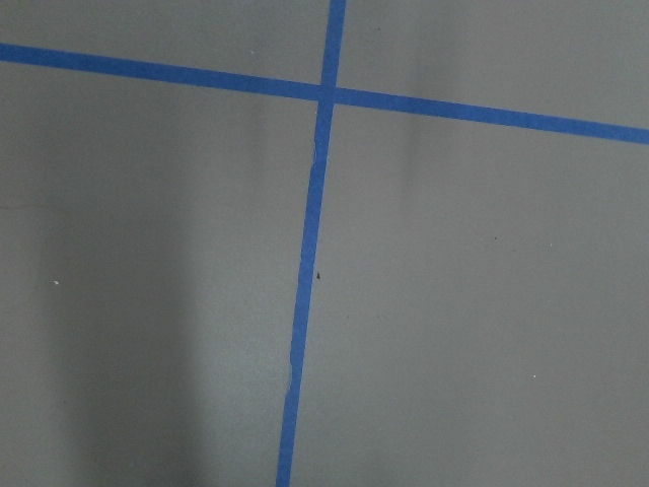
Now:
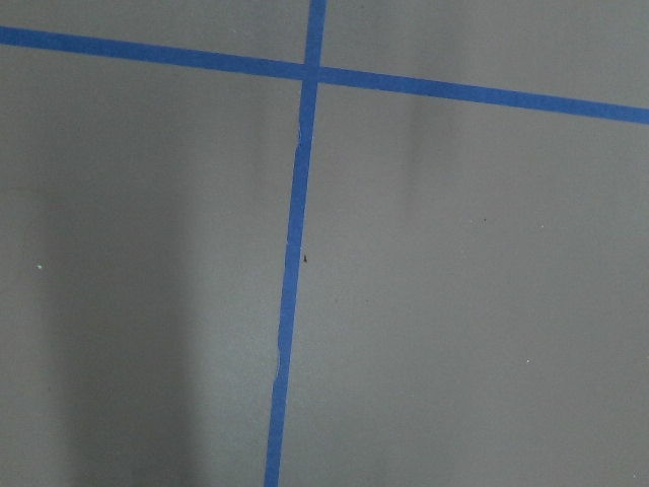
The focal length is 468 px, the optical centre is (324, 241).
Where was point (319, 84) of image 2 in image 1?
[336, 105]
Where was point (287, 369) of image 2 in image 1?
[299, 384]
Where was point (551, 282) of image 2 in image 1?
[557, 299]
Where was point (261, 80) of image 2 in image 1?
[277, 101]
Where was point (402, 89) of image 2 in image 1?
[415, 110]
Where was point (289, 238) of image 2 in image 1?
[303, 256]
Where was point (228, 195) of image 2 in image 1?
[243, 213]
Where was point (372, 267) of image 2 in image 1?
[384, 284]
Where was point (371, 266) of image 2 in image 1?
[383, 283]
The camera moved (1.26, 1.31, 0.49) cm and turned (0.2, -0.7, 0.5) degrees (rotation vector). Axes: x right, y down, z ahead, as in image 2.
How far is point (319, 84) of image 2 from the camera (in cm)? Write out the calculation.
Same point in image 1: (336, 105)
Lens distortion: small
Corrected for the turn = (336, 105) rotated by (-0.2, 0.7, -0.5) degrees = (341, 107)
Parallax in y = 107 - 84 = 23 px
Pixels from centre = 107 - 241 = -134 px
Depth = (focal length · move down - pixels from centre · move ahead) / parallax = (468 · 1.31 - (-134) · 0.49) / 23 = (613.08 - (-65.66)) / 23 = 678.74 / 23 = 29.5 cm
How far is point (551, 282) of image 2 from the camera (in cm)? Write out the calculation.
Same point in image 1: (557, 299)
Lens distortion: small
Corrected for the turn = (557, 299) rotated by (-0.2, 0.7, -0.5) degrees = (565, 299)
Parallax in y = 299 - 282 = 17 px
Pixels from centre = 299 - 241 = 58 px
Depth = (focal length · move down - pixels from centre · move ahead) / parallax = (468 · 1.31 - 58 · 0.49) / 17 = (613.08 - 28.42) / 17 = 584.66 / 17 = 34.4 cm
